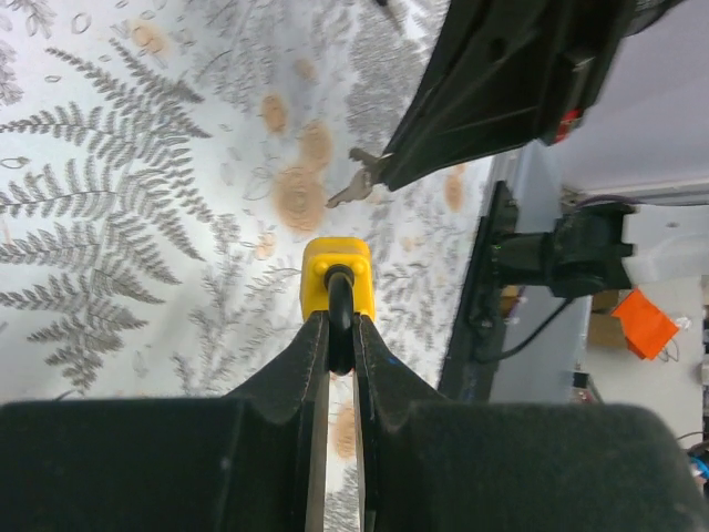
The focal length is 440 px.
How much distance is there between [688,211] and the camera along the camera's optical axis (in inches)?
15.08

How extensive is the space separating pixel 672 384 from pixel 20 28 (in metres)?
2.544

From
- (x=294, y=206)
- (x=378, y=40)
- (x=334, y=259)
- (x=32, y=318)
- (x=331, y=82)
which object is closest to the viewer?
(x=334, y=259)

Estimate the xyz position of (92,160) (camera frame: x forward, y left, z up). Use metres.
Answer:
(0.190, 0.112, 0.048)

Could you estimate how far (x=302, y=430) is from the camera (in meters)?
0.067

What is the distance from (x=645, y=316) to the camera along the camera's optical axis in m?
1.978

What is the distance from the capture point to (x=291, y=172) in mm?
279

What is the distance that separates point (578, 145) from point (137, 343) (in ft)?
2.362

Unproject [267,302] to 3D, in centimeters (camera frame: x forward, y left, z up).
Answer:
(26.4, 4.7, -1.9)

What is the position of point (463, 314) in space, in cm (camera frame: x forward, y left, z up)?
(46.7, -12.6, -4.7)

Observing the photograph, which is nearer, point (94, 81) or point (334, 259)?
point (334, 259)

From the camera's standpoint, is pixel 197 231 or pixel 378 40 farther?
pixel 378 40

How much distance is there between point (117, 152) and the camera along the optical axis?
198 mm

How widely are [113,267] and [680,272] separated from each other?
0.451m

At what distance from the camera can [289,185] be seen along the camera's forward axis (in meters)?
0.278

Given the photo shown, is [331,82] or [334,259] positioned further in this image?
[331,82]

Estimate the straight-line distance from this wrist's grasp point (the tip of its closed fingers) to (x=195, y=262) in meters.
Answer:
0.112

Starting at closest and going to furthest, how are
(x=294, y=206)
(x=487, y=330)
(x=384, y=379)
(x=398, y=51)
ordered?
1. (x=384, y=379)
2. (x=294, y=206)
3. (x=398, y=51)
4. (x=487, y=330)

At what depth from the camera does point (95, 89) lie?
19.1 centimetres

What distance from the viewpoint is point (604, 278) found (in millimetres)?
422

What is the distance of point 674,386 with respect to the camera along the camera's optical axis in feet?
6.543

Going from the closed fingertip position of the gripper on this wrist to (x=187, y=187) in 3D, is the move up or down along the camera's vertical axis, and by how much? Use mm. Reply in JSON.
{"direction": "up", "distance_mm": 61}

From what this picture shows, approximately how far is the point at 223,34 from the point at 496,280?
1.287 ft

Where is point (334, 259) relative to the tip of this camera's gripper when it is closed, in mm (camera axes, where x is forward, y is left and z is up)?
(3, 3, 22)

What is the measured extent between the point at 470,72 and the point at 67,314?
19.9cm

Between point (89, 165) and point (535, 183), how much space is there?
2.041 ft

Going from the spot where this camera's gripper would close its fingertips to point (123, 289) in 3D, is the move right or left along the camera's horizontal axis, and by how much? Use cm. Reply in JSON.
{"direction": "left", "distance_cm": 10.1}
